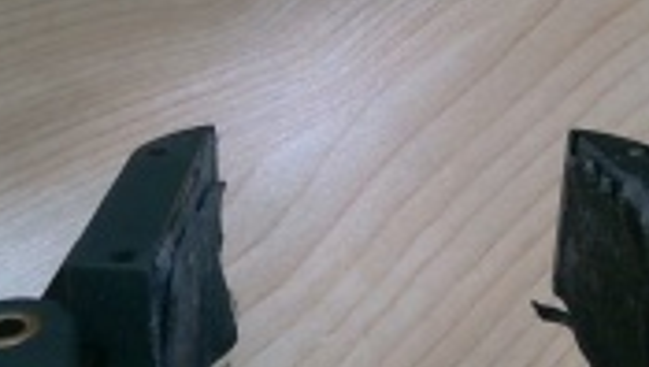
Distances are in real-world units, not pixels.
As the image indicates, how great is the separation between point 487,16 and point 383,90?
0.043 metres

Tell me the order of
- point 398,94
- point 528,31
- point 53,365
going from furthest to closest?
point 528,31 → point 398,94 → point 53,365

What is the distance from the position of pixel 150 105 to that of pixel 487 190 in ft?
0.255

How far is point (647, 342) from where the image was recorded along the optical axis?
3.34 inches

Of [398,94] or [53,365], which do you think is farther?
[398,94]

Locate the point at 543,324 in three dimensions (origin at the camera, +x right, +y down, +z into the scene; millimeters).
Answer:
(47, 31, 175)

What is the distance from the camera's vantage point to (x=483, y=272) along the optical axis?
17.5 cm

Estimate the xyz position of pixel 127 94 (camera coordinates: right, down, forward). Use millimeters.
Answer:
(-39, -18, 159)

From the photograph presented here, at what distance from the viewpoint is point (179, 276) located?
0.085m

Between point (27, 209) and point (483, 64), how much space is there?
0.374 ft

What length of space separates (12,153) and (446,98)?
98mm

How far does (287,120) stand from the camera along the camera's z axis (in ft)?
0.561

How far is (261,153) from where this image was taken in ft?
0.543

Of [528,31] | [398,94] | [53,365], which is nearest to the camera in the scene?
[53,365]

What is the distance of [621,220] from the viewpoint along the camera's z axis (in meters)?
0.091

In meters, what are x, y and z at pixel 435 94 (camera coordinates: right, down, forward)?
(0.026, -0.021, 0.190)

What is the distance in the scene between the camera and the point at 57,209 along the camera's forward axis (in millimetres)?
144

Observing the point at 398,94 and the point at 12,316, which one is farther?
the point at 398,94

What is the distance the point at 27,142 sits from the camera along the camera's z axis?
14.7cm

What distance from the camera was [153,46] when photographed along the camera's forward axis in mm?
166

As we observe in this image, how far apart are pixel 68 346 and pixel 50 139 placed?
8.8 centimetres

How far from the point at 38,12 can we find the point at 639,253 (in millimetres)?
123

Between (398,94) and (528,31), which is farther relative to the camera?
(528,31)
